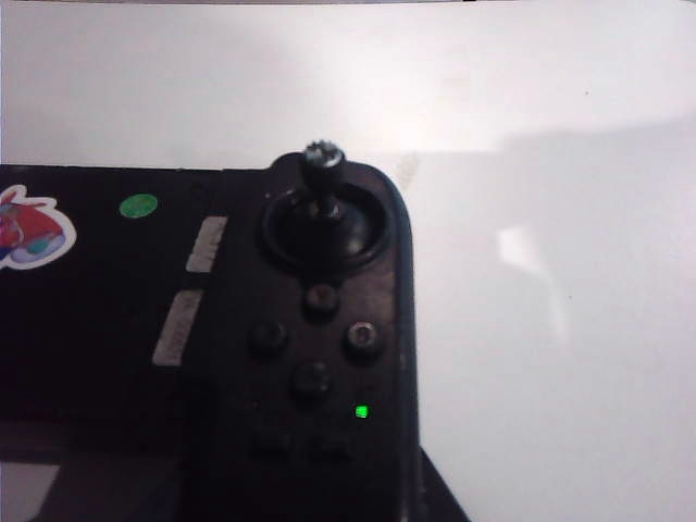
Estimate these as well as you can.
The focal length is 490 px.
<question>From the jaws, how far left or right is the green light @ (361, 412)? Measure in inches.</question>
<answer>0.4 inches to the right</answer>
